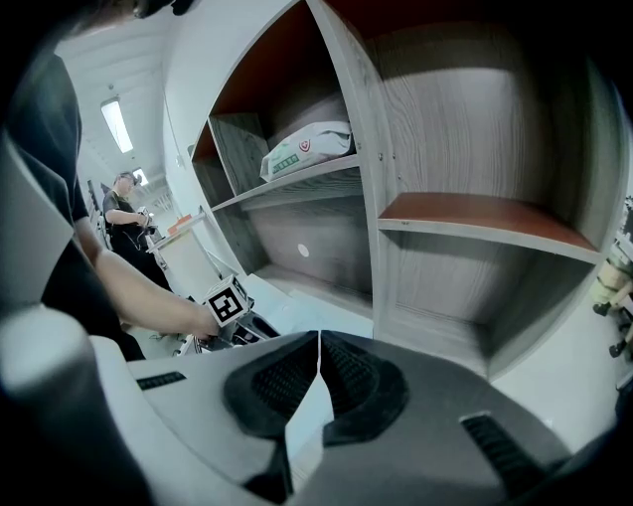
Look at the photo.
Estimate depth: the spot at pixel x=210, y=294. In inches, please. About 10 in from the camera.
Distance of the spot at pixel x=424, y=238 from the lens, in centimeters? I'd say 23 cm.
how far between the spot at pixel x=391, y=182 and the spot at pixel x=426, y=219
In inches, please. About 3 in.
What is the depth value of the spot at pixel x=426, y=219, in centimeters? Maybe 12 cm.
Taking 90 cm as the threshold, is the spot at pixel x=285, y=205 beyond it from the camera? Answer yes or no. no
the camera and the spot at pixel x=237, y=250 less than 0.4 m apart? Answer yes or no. no
